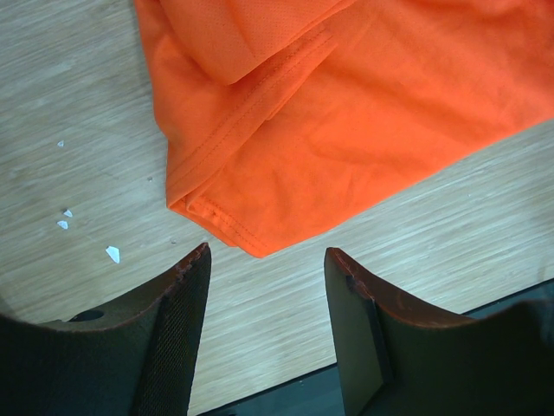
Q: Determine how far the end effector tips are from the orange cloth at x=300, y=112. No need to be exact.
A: 5 inches in a straight line.
